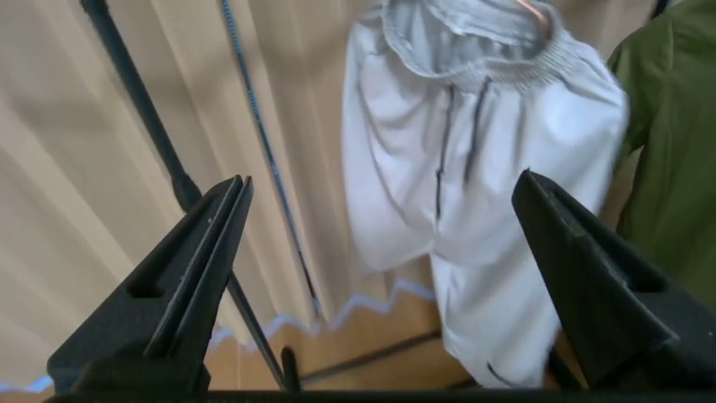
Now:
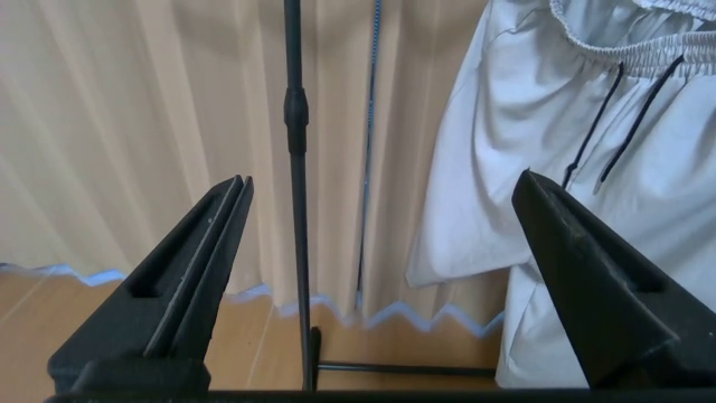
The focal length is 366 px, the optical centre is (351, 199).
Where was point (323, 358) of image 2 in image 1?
[302, 373]
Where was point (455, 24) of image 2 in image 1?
[318, 47]
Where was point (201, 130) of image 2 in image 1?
[100, 214]
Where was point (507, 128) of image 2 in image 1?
[392, 136]
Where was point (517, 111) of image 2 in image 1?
[395, 122]
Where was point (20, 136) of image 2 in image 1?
out of view
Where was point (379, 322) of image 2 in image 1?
[343, 321]
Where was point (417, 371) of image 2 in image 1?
[389, 353]
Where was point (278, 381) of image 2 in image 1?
out of view
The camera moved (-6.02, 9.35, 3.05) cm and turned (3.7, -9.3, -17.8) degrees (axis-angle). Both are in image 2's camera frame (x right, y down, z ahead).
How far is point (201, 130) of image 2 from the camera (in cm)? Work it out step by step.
In image 1: (100, 214)
Lens distortion: small
Corrected for the turn = (100, 214) rotated by (-3.7, 9.3, 17.8) degrees = (182, 173)
Disparity in y = 173 - 130 = 43 px
Pixels from centre = 173 - 199 = -26 px
Depth = (focal length × move down - pixels from centre × move ahead) / disparity = (366 × 9.35 - (-26) × 3.05) / 43 = (3422.1 - (-79.3)) / 43 = 3501.4 / 43 = 81.4 cm
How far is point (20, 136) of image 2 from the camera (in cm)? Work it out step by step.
In image 1: out of view, so can't triangulate
Depth ≈ 92.3 cm
